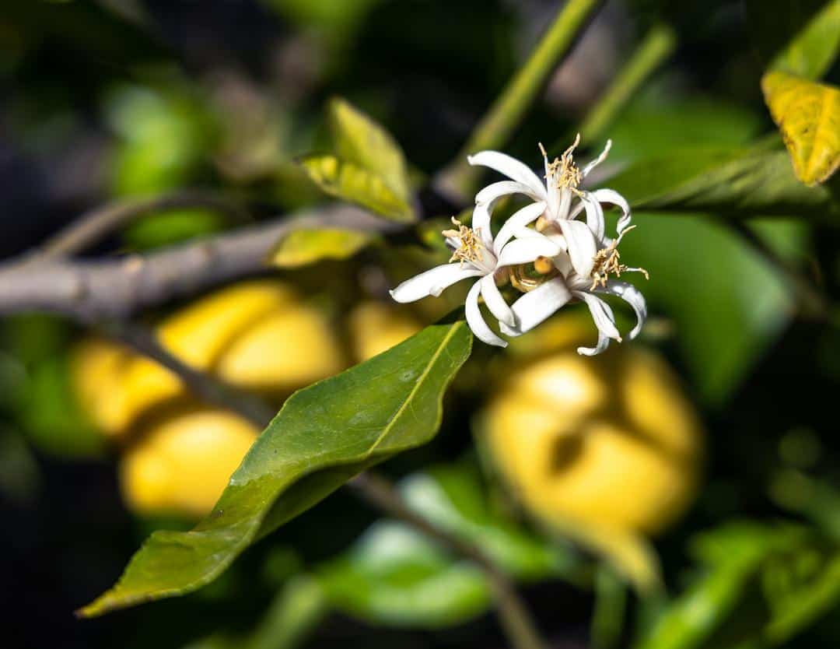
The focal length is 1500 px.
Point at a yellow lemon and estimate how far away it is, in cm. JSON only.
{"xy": [596, 440], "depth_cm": 46.8}
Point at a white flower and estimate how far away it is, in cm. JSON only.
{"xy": [481, 265], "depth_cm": 32.8}
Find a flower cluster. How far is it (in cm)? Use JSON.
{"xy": [537, 251], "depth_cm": 31.5}
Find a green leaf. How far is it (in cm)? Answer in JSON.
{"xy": [305, 460], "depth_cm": 30.2}
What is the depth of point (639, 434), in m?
0.47
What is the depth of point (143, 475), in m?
0.47
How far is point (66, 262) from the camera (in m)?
0.42
